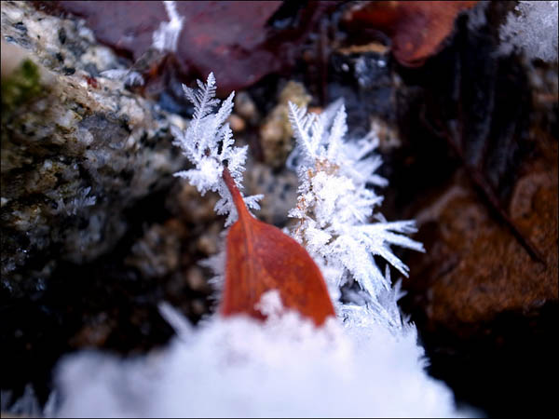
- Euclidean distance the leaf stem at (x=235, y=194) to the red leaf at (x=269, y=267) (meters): 0.014
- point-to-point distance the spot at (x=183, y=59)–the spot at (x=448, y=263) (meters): 0.062
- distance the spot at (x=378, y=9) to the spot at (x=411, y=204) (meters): 0.037
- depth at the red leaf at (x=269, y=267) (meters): 0.082
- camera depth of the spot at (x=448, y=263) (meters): 0.122
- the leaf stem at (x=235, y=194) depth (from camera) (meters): 0.090
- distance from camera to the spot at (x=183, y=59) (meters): 0.113
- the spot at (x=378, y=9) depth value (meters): 0.117
